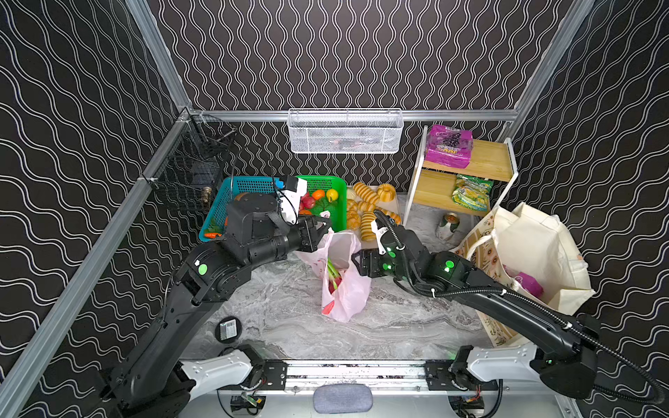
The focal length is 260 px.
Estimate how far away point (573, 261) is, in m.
0.703
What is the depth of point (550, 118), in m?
0.825
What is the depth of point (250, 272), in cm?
40.4
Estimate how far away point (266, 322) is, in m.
0.864
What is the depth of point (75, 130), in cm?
53.9
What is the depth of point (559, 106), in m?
0.785
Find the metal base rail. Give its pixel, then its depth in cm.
(433, 377), 75.2 cm
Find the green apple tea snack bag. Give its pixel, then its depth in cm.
(472, 192), 97.4 cm
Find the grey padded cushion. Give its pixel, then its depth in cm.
(327, 396), 70.3 cm
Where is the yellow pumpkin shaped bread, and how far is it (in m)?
(386, 192), 1.181 m
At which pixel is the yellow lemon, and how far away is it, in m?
(331, 194), 1.159 m
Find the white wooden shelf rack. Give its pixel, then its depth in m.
(493, 161), 0.871 m
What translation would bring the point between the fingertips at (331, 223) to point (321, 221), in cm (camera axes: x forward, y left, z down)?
-3.2, 2.1, -0.5
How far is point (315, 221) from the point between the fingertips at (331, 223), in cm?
9.3
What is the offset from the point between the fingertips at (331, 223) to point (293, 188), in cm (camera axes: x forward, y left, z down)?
-7.2, 7.2, -6.8
